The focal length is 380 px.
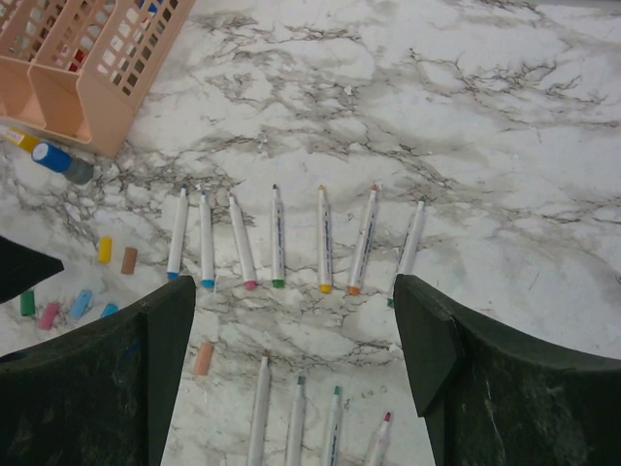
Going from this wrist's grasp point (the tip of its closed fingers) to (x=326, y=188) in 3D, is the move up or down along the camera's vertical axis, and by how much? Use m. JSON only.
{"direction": "up", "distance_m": 0.067}

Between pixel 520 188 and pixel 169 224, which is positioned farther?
pixel 169 224

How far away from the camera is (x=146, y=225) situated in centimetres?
45.1

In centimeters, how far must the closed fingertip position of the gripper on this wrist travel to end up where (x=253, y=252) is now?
26.4

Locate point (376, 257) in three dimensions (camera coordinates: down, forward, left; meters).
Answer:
(0.022, 0.373, -0.063)

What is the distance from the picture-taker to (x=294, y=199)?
1.352 ft

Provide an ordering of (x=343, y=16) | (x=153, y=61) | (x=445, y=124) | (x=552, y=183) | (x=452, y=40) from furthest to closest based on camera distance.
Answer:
(x=153, y=61)
(x=343, y=16)
(x=452, y=40)
(x=445, y=124)
(x=552, y=183)

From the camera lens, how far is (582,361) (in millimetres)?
64

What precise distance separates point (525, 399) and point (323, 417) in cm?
31.8

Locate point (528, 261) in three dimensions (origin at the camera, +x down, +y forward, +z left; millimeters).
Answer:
(24, 338, -193)

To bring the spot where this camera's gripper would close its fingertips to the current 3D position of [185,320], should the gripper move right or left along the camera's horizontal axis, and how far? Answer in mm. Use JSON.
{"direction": "left", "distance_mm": 38}

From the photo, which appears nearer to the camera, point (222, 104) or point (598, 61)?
point (598, 61)

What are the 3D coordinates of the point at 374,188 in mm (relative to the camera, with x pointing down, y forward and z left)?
(-46, 387, -62)

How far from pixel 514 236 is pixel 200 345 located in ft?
1.064

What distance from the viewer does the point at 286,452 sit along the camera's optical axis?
1.103 feet

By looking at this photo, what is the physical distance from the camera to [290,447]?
0.335 meters

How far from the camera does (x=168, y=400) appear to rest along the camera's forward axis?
4.65 inches

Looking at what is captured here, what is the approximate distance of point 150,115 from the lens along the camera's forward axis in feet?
1.634

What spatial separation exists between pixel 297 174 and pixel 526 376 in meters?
0.373

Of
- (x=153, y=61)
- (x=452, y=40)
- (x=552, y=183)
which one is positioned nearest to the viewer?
(x=552, y=183)

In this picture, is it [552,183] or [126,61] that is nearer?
[552,183]

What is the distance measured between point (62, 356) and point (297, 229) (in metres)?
0.332

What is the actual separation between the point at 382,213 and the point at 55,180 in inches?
17.24

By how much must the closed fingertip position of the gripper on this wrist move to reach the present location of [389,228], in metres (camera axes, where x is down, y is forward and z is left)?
(-0.024, 0.228, -0.083)

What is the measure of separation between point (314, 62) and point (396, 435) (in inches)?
15.98

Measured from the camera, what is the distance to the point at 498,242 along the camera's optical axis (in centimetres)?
34.9

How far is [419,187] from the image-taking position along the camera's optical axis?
0.381 meters
